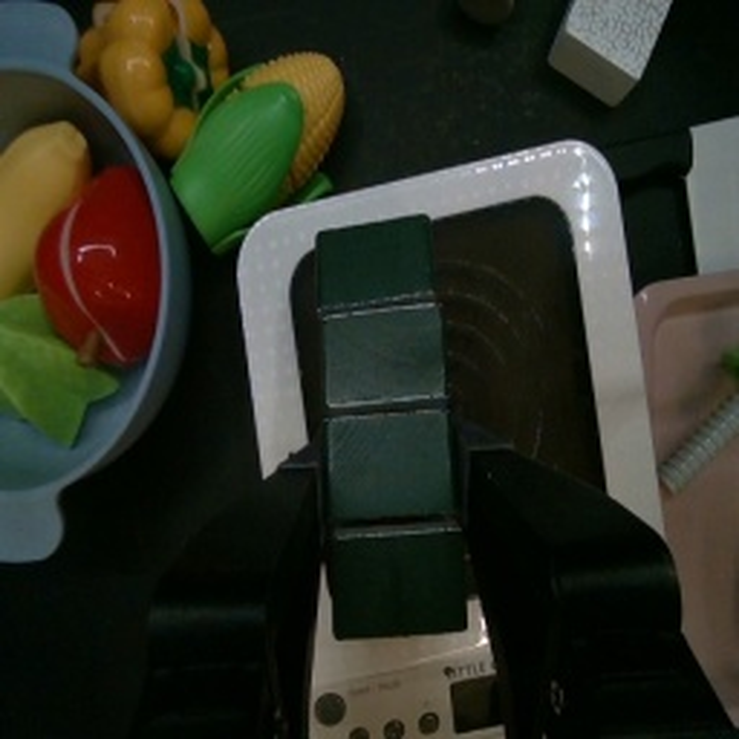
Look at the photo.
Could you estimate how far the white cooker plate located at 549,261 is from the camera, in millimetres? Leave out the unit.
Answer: 167
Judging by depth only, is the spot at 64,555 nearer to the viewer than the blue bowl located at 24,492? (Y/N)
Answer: N.
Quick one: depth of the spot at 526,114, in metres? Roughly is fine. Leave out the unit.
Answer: 0.20
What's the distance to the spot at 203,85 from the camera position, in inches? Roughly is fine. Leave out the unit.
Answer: 7
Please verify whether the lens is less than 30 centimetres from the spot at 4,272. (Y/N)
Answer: Y.
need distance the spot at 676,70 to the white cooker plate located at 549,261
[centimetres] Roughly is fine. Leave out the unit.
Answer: 10
